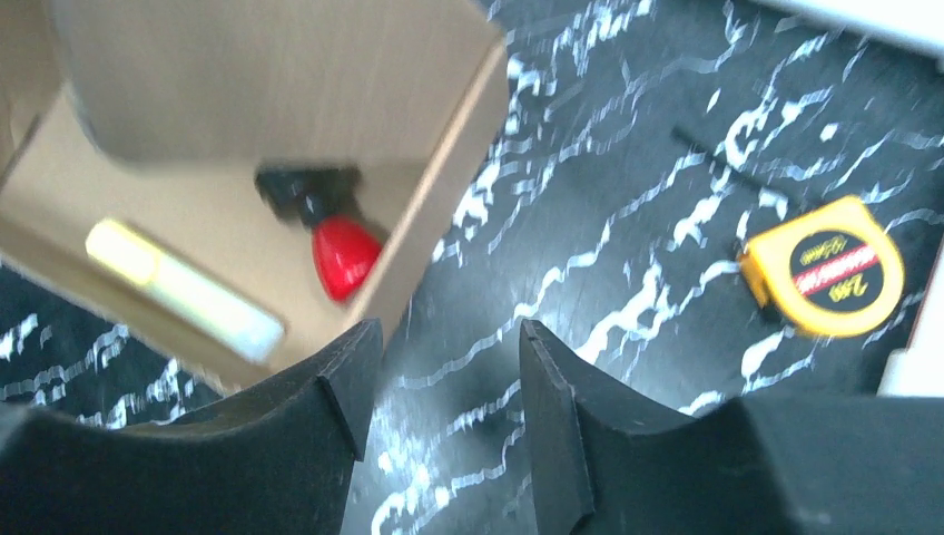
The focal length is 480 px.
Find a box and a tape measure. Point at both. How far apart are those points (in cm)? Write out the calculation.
Box: at (168, 183), depth ≈ 27.3 cm
Tape measure: at (820, 264), depth ≈ 21.6 cm
Offset in the image plane ≈ 33.4 cm
Depth offset = 27.3 - 21.6 = 5.7 cm
Straight-line distance = √(offset in the image plane² + depth offset²) = √(33.4² + 5.7²) = 33.9 cm
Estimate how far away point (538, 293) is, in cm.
24.6
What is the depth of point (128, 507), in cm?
4.3
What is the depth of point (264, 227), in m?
0.264
